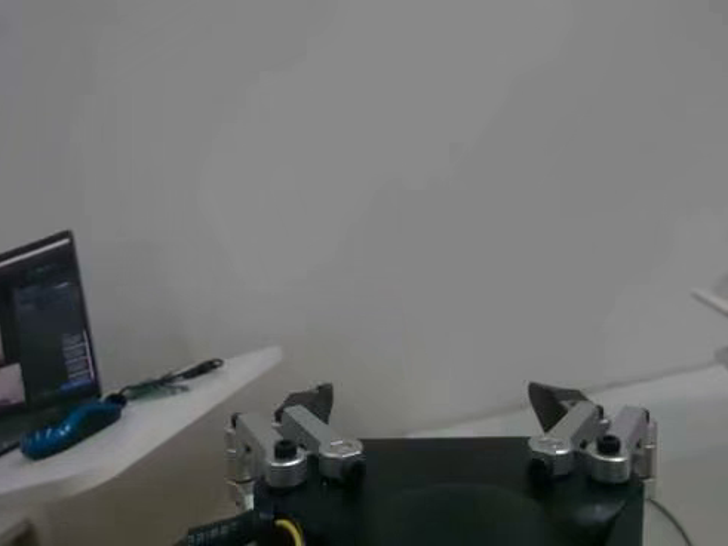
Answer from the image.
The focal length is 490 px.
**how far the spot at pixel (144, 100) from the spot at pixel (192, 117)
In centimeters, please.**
9.0 centimeters

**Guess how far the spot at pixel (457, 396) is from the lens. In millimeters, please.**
785 millimeters

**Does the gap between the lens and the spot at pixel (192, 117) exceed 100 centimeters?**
No

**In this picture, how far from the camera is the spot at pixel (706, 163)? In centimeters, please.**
62.9 centimeters

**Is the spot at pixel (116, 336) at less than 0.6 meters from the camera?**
No

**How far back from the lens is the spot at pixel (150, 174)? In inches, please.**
33.8 inches

